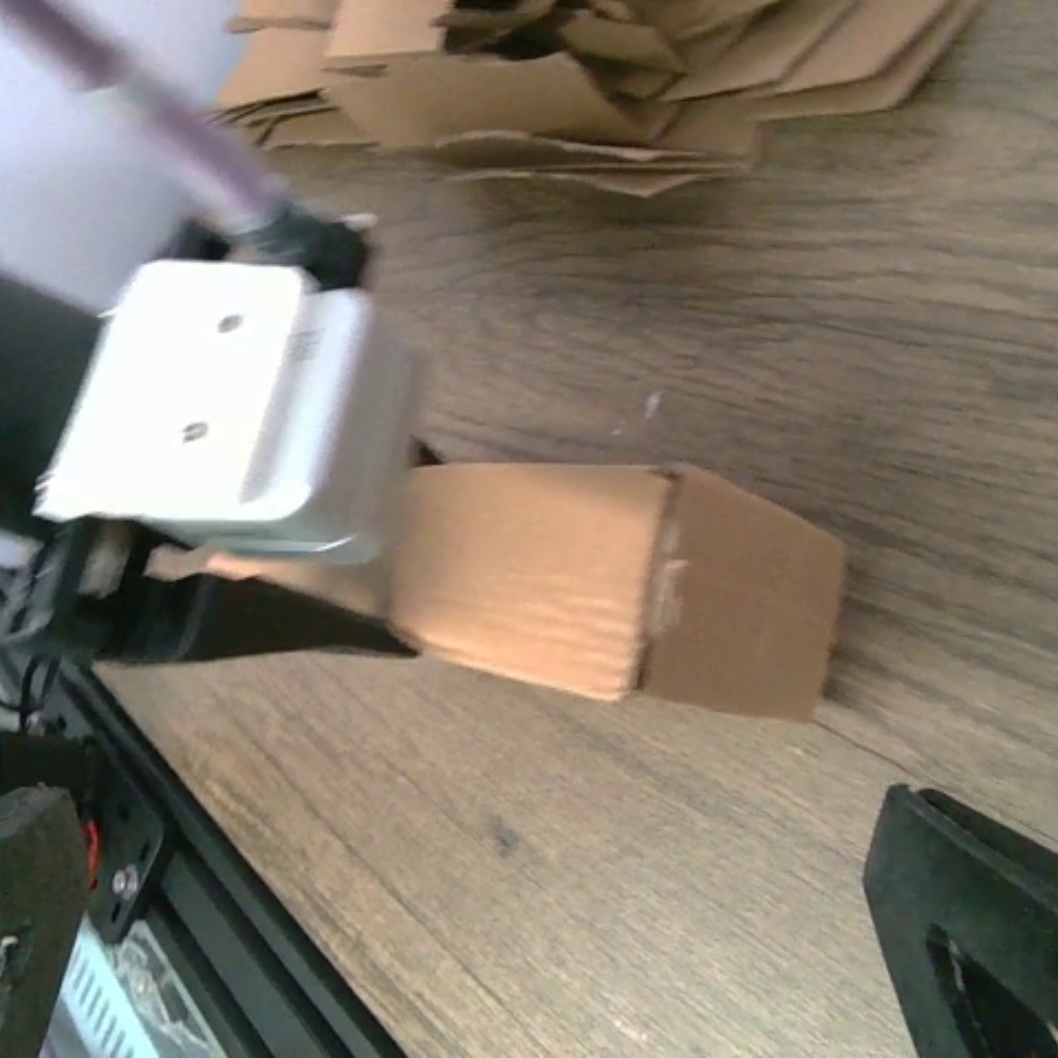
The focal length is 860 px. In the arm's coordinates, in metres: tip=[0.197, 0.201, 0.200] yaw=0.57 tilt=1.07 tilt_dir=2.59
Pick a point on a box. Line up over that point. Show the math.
Box: pixel (596, 583)
Spot straight below the gripper: (926, 915)
Offset right in the image ≈ -0.029 m
Offset up in the image ≈ 0.066 m
Image right, in the arm's axes = (cos(yaw), sin(yaw)) = (cos(0.57), sin(0.57)) = (0.842, 0.540)
Image up, in the arm's axes = (-sin(yaw), cos(yaw)) = (-0.540, 0.842)
Move = offset right × image right + offset up × image up = -0.029 × (0.842, 0.540) + 0.066 × (-0.540, 0.842) = (-0.060, 0.040) m
New position = tip + move = (0.197, 0.201) + (-0.060, 0.040) = (0.137, 0.241) m
Length of the move = √((-0.060)² + 0.040²) = 0.072 m
Already lined up (within 0.02 m)? 0.072 ≥ 0.02, so no
